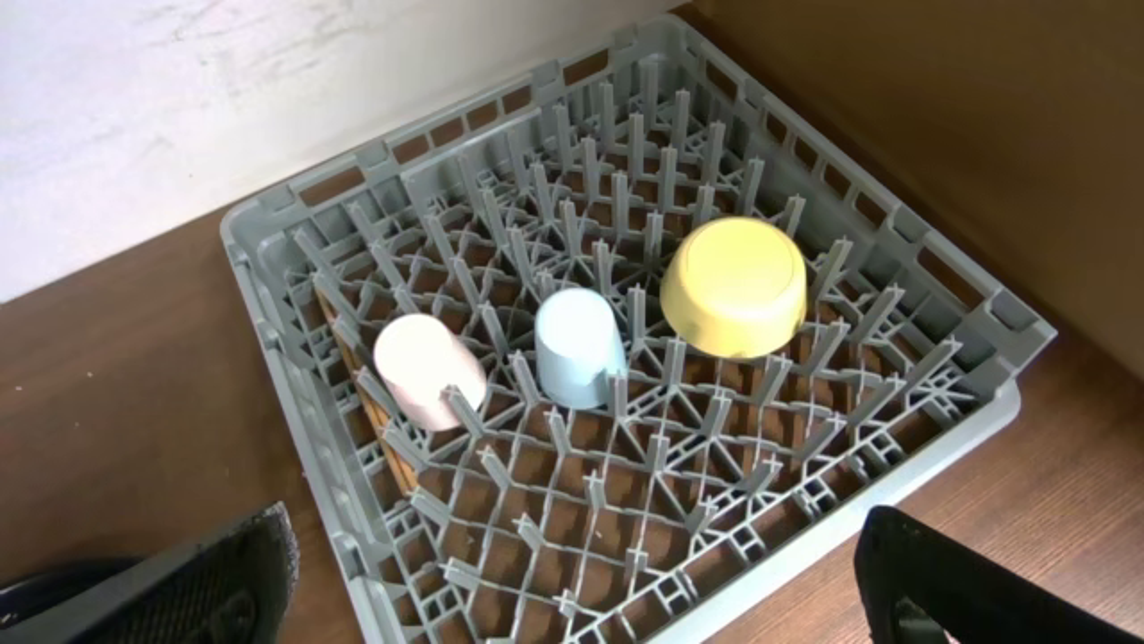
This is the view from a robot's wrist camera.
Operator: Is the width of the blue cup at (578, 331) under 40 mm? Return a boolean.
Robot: false
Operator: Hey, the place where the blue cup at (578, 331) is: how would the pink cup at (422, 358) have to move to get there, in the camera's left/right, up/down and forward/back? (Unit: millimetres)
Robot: 111 to the right, then 19 up, then 1 back
